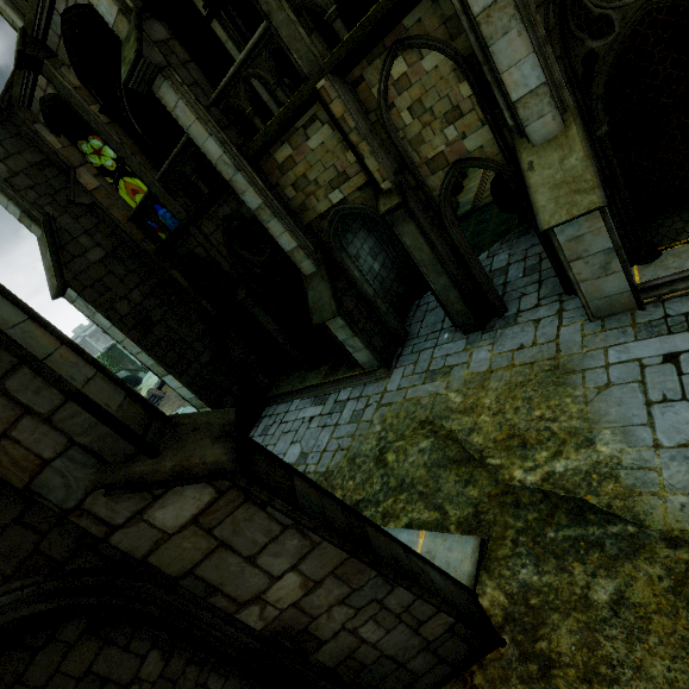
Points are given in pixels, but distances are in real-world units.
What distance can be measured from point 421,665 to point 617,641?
2073 mm

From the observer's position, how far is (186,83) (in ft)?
27.4

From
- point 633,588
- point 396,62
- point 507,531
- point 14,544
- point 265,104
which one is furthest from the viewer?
point 265,104

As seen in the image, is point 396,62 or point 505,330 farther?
point 505,330

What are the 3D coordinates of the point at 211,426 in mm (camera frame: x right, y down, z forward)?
(-1141, 707, 3191)

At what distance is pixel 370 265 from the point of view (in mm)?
12107

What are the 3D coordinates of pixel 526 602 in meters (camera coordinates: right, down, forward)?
(2.28, 3.25, 4.77)

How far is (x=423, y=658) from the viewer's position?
167 inches

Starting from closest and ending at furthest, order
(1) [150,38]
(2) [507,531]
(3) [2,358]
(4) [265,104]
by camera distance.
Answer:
(3) [2,358] < (2) [507,531] < (1) [150,38] < (4) [265,104]

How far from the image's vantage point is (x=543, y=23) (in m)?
6.01

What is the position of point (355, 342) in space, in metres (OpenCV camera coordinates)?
(0.29, -0.04, 10.92)

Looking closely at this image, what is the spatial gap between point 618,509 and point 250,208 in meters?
9.65

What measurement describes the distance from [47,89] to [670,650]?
16.7m

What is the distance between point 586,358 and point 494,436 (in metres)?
2.22

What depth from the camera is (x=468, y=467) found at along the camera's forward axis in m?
6.92

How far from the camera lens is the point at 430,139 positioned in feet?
25.2

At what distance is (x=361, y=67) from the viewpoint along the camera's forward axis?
23.8 ft

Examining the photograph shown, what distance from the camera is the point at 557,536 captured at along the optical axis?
525 centimetres

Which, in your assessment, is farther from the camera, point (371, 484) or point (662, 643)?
point (371, 484)

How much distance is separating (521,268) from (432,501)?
7.19 metres

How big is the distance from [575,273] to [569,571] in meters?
5.09

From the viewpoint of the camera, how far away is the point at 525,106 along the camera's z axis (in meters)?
6.34

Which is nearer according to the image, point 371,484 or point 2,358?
point 2,358
